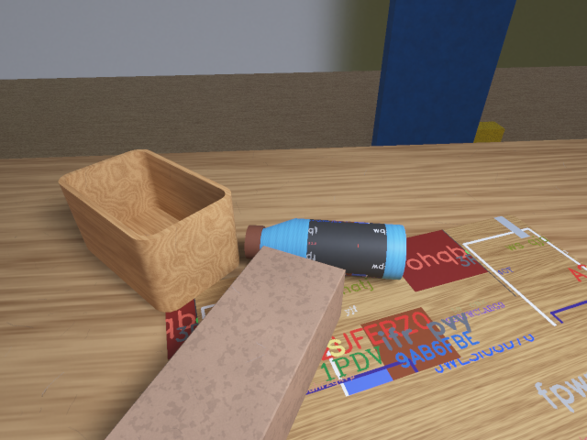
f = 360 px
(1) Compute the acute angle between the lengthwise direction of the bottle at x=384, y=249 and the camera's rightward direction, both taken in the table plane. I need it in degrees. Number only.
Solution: 7
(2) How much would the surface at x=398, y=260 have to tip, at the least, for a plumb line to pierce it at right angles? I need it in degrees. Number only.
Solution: 68
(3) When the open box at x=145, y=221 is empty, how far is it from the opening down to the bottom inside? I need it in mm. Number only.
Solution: 68
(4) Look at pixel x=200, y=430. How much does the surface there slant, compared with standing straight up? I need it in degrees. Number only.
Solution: 90
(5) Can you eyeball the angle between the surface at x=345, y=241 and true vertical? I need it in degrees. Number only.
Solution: 54
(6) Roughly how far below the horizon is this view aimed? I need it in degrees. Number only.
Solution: 36
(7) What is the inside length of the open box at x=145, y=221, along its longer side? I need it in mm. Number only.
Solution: 134
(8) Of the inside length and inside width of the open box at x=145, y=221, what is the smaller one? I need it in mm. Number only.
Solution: 77
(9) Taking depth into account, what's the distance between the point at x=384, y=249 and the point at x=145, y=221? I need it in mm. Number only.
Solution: 246
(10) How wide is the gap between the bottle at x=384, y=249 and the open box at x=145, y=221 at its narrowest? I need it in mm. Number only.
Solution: 10
